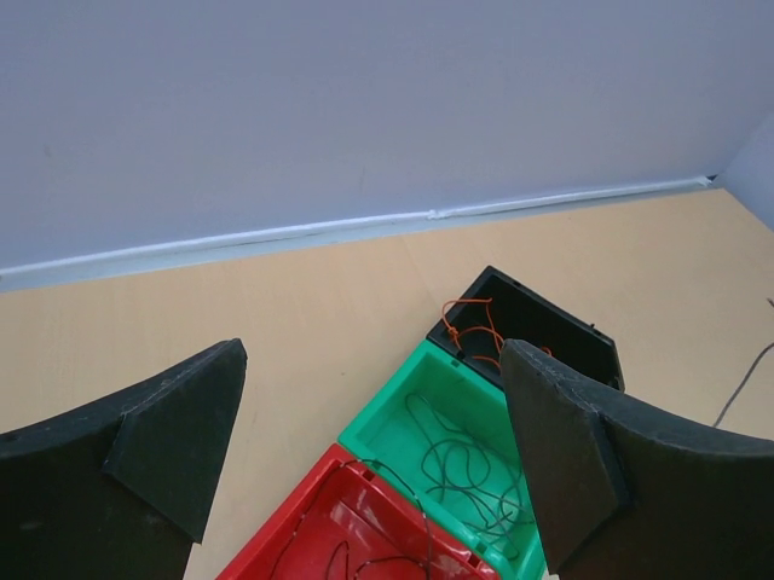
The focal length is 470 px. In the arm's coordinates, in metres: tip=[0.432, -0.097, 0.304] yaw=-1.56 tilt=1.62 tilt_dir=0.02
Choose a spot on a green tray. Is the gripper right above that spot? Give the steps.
Green tray: at (437, 401)
Going straight down, the gripper lands at: (330, 561)
Error right in the image ~ 0.086 m
Error up in the image ~ 0.130 m
Image right, in the arm's axes = (cos(yaw), sin(yaw)) = (cos(-1.56), sin(-1.56)) = (0.011, -1.000)
Image up, in the arm's axes = (-sin(yaw), cos(yaw)) = (1.000, 0.011)
Move = error right * image right + error up * image up = 0.086 * (0.011, -1.000) + 0.130 * (1.000, 0.011) = (0.131, -0.085) m
Target = tip + move = (0.432, -0.097) + (0.131, -0.085) = (0.563, -0.182) m
Length of the move = sqrt(0.131**2 + (-0.085)**2) = 0.156 m
Lined up (within 0.02 m)? 0.156 >= 0.02, so no
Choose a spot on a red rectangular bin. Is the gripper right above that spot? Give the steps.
Red rectangular bin: at (342, 510)
Going straight down, the gripper lands at: (330, 561)
Error right in the image ~ 0.006 m
Error up in the image ~ 0.036 m
Image right, in the arm's axes = (cos(yaw), sin(yaw)) = (cos(-1.56), sin(-1.56)) = (0.011, -1.000)
Image up, in the arm's axes = (-sin(yaw), cos(yaw)) = (1.000, 0.011)
Move = error right * image right + error up * image up = 0.006 * (0.011, -1.000) + 0.036 * (1.000, 0.011) = (0.036, -0.006) m
Target = tip + move = (0.432, -0.097) + (0.036, -0.006) = (0.468, -0.103) m
Length of the move = sqrt(0.036**2 + (-0.006)**2) = 0.036 m
Lined up (within 0.02 m)? 0.036 >= 0.02, so no
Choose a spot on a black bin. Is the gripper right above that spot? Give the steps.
Black bin: at (523, 314)
Going straight down, the gripper lands at: (330, 561)
Error right in the image ~ 0.172 m
Error up in the image ~ 0.216 m
Image right, in the arm's axes = (cos(yaw), sin(yaw)) = (cos(-1.56), sin(-1.56)) = (0.011, -1.000)
Image up, in the arm's axes = (-sin(yaw), cos(yaw)) = (1.000, 0.011)
Move = error right * image right + error up * image up = 0.172 * (0.011, -1.000) + 0.216 * (1.000, 0.011) = (0.218, -0.170) m
Target = tip + move = (0.432, -0.097) + (0.218, -0.170) = (0.650, -0.267) m
Length of the move = sqrt(0.218**2 + (-0.170)**2) = 0.276 m
Lined up (within 0.02 m)? 0.276 >= 0.02, so no
